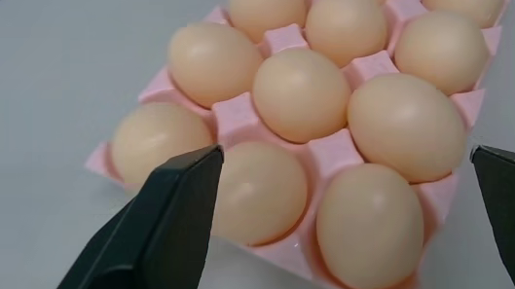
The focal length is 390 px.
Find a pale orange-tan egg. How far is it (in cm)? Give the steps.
Pixel: (370, 226)
Opposite edges: (315, 228), (423, 228)
Size in pixels = 423 - 315 = 108 px
Physical size ≈ 3.6 cm
Depth = focal length * physical size / size in pixels = 390 * 3.6 / 108 = 13.0 cm
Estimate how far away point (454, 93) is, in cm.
16.5
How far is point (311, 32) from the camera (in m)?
0.173
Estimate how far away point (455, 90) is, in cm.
16.5
